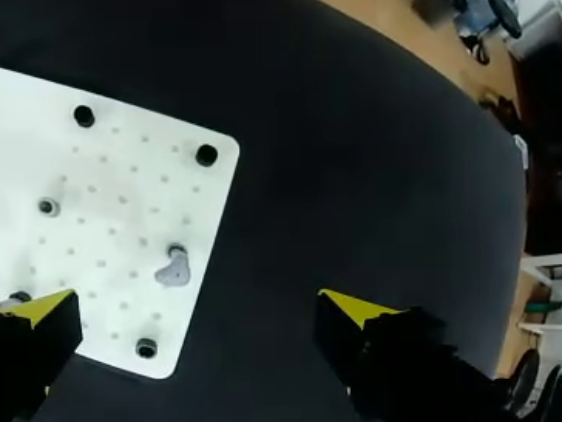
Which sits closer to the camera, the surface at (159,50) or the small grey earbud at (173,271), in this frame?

the small grey earbud at (173,271)

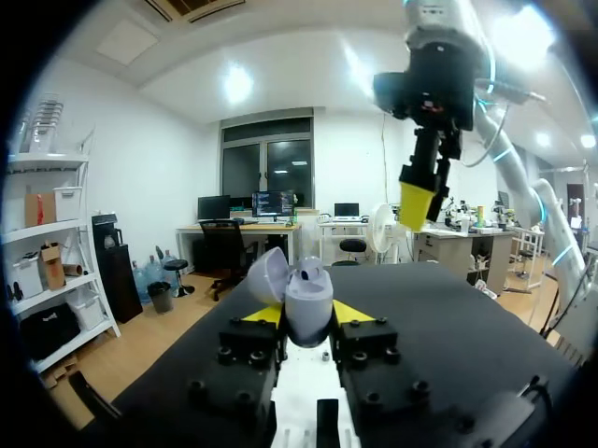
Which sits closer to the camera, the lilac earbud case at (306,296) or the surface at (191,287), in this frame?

the lilac earbud case at (306,296)

